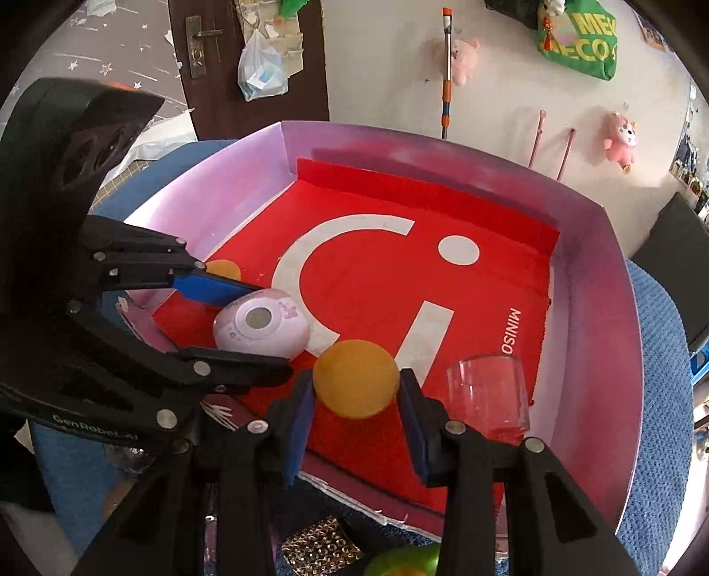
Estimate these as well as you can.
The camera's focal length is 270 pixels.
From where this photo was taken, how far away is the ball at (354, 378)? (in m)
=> 0.115 m.
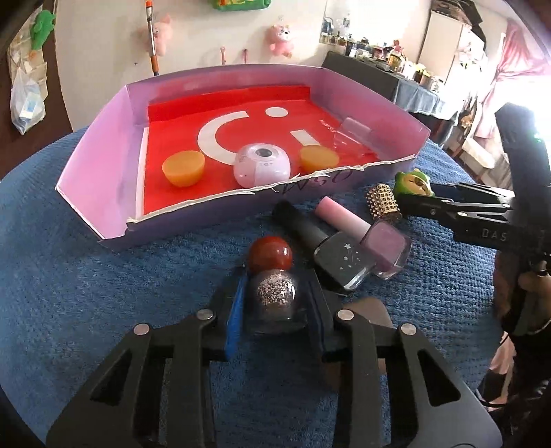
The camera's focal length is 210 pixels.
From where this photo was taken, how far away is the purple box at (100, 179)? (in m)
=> 0.122 m.
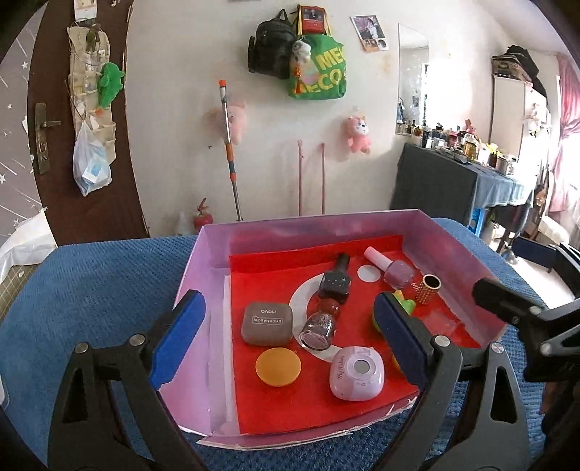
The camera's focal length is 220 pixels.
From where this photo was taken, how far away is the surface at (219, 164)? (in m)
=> 1.247 m.
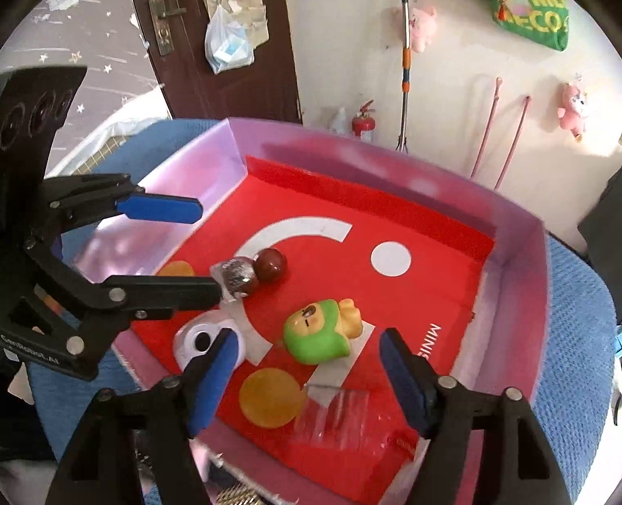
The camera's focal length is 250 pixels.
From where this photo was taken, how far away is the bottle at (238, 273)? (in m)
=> 0.174 m.
